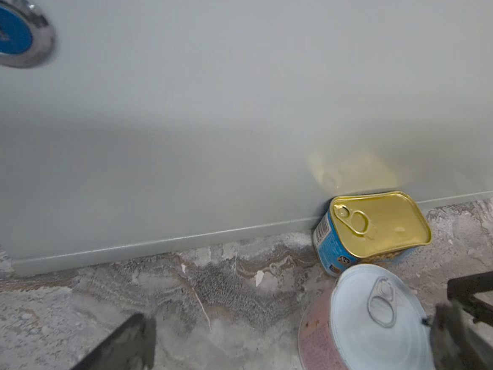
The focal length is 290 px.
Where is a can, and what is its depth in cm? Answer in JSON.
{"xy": [363, 337], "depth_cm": 18.1}
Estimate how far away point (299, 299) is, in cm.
24.3
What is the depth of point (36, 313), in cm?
18.5
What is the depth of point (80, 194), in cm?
15.7
